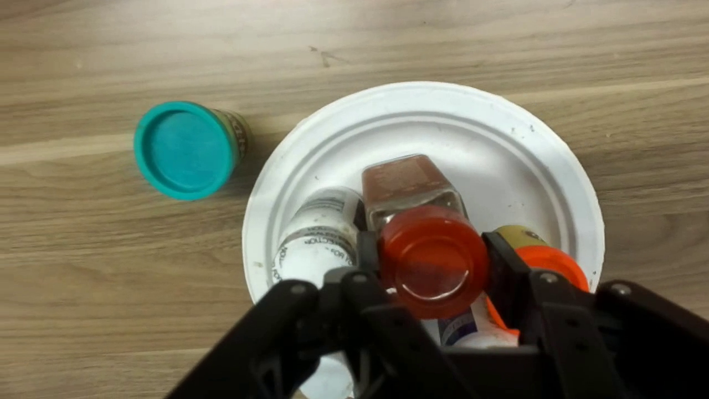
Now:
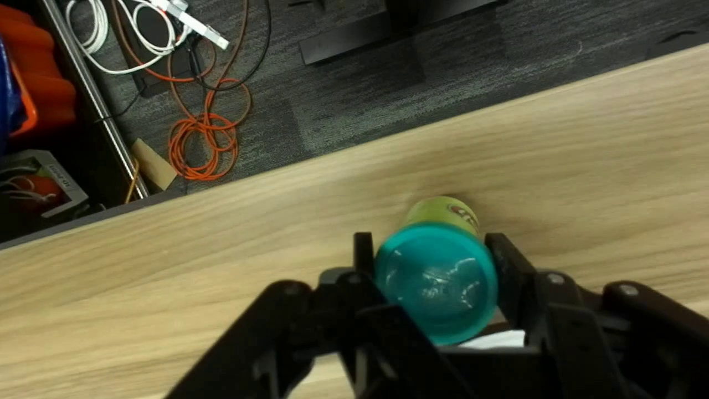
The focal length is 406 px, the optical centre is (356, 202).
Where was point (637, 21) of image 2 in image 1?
out of view
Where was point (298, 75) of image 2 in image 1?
out of view
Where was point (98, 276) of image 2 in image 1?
out of view
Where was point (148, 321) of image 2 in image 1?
[50, 58]
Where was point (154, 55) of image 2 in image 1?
out of view
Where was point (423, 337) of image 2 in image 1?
on the gripper
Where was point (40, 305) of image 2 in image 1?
out of view
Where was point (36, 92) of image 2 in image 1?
out of view
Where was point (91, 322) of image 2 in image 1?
out of view
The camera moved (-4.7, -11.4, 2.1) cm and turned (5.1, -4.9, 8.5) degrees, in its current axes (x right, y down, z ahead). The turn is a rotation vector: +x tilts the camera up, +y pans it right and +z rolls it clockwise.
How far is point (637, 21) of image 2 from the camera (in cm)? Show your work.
Same point in image 1: out of view, so can't triangulate
Estimated depth: about 113.1 cm
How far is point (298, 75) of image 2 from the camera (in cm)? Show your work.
Same point in image 1: out of view, so can't triangulate
Estimated depth: about 127.7 cm
